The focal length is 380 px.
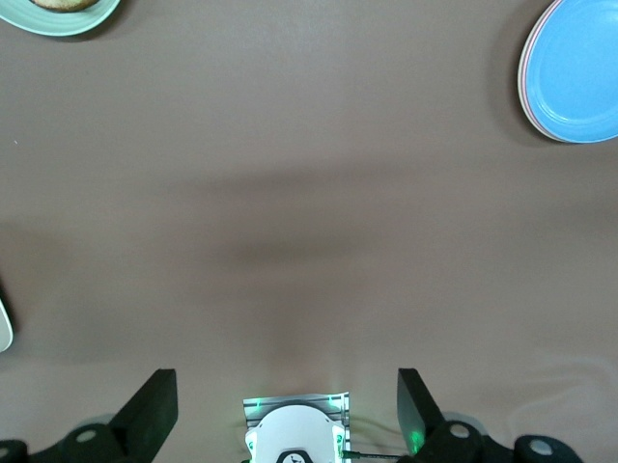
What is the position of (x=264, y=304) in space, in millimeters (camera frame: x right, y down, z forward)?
(-77, 111, 604)

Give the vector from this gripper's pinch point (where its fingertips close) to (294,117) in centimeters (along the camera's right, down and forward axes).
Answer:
(-1.2, -22.0, 33.3)

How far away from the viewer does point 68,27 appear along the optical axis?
1.421 ft

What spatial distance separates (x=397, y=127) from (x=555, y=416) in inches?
26.23

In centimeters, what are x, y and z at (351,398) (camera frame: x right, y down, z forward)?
(7.4, 30.2, 69.1)

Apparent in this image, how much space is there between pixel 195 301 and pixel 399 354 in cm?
36.0

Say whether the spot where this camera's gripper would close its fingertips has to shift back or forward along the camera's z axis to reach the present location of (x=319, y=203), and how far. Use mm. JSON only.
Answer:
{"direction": "forward", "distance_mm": 379}

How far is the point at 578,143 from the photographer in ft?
1.694

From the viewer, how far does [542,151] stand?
53.4cm

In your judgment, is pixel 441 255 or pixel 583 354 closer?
pixel 441 255

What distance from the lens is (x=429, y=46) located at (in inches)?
18.68

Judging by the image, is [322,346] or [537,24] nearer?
[537,24]

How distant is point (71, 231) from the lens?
1.777 feet

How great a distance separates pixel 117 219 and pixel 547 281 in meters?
0.683

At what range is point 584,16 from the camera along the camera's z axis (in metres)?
0.462

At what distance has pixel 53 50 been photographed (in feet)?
1.488

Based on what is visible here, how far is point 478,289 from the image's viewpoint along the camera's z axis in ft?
2.019

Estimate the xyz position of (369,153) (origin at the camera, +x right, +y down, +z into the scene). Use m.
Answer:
(0.080, -0.114, 0.520)

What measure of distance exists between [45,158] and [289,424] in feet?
1.843

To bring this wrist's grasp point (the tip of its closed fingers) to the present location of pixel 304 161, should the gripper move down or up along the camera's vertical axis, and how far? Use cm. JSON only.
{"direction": "up", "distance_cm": 16.5}

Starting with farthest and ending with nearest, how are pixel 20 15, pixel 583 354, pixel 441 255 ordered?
pixel 583 354, pixel 441 255, pixel 20 15

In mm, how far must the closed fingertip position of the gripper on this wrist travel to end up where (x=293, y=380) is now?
540

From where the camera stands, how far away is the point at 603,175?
55.2 cm

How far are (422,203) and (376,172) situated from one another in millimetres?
86

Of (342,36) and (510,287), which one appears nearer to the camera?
(342,36)

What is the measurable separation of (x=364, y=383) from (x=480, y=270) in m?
0.286

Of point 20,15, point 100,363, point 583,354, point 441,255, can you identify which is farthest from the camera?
point 583,354
